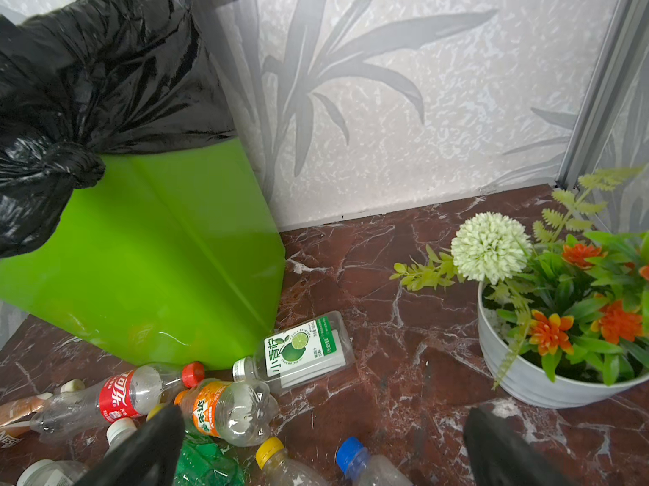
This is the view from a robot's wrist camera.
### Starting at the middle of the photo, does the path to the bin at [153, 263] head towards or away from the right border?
Away from

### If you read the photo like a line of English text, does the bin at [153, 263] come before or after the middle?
Before

